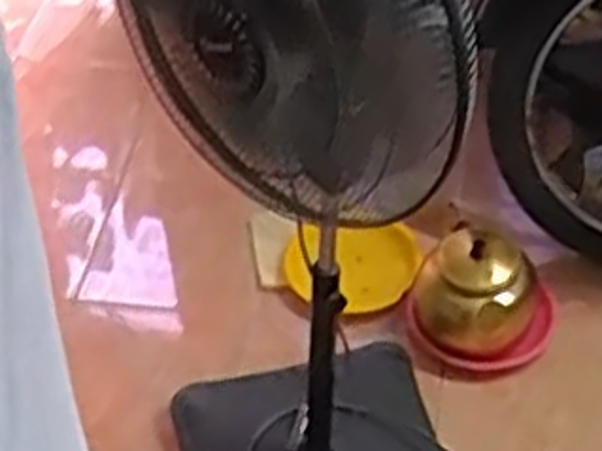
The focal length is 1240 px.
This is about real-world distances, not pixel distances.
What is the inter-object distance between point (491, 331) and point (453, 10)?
0.81 metres

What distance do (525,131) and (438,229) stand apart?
0.687ft

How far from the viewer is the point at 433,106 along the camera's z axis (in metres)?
1.07

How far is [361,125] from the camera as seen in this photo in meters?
1.18

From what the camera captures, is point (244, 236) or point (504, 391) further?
point (244, 236)

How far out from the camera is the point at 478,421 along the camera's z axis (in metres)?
1.80

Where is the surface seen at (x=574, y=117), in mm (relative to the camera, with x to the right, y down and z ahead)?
(416, -163, 1860)

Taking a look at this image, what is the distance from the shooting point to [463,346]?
175.4 cm

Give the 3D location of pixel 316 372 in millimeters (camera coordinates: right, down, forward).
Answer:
(20, 194, 1644)

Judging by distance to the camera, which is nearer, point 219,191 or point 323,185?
point 323,185

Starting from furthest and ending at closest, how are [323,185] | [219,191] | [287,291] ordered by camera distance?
[219,191] > [287,291] > [323,185]

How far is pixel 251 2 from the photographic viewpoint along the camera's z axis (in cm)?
105.9

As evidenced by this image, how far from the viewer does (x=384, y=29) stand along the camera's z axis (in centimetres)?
107.5

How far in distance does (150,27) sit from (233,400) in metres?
0.66

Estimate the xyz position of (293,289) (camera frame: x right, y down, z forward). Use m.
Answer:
(-0.012, 0.101, 1.951)

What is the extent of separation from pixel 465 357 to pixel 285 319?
324 mm

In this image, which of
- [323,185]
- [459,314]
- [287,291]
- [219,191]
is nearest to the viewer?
[323,185]

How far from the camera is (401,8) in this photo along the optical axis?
1059 millimetres

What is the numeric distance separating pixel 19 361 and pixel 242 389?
58.14 inches

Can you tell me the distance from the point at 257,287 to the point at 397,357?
28.3cm

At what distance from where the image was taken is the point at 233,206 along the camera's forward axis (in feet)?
6.96

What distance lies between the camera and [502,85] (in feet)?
6.51
